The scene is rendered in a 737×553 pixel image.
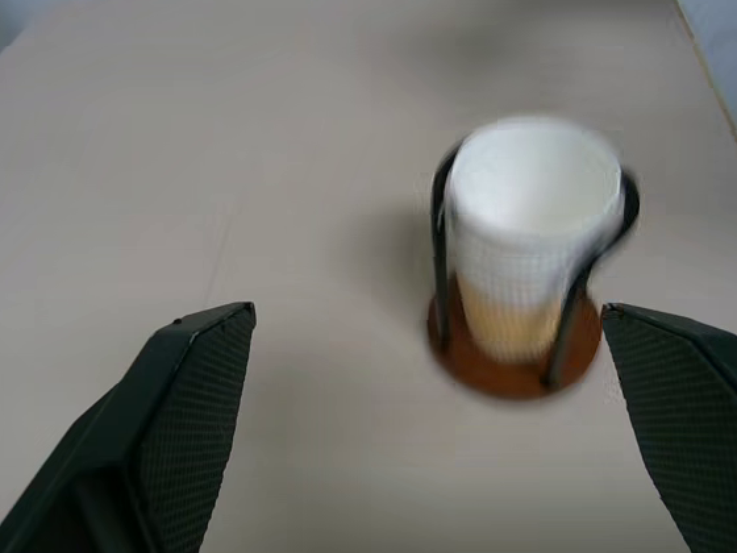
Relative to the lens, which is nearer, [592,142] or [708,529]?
[708,529]

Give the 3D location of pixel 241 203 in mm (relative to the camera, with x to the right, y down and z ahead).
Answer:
(-109, -63, 449)

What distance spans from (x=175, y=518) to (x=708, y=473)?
0.237 feet

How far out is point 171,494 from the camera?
66 millimetres

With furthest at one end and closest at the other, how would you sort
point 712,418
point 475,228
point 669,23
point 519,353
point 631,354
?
point 669,23 > point 519,353 > point 475,228 > point 631,354 > point 712,418

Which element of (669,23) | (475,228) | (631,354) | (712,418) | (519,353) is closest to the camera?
(712,418)

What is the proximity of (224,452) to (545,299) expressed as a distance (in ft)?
0.661

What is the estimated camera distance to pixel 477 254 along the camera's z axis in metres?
0.245

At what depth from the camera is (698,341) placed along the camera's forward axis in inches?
2.92

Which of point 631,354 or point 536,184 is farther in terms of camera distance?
point 536,184

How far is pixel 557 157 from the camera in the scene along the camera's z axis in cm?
24.5

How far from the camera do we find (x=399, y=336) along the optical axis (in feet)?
1.134

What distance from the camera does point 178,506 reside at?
6.7cm

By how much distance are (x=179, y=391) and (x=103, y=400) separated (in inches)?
0.42

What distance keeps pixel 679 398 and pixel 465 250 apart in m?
0.175

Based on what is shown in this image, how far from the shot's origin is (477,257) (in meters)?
0.246

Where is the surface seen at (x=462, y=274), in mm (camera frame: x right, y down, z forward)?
(49, -1, 271)

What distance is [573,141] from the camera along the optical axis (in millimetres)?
241

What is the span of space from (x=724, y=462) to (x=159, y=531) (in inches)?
2.87

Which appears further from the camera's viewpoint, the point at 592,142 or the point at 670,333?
the point at 592,142

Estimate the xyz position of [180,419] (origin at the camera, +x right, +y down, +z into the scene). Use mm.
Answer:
(-25, 19, 68)

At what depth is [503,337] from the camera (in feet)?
0.958
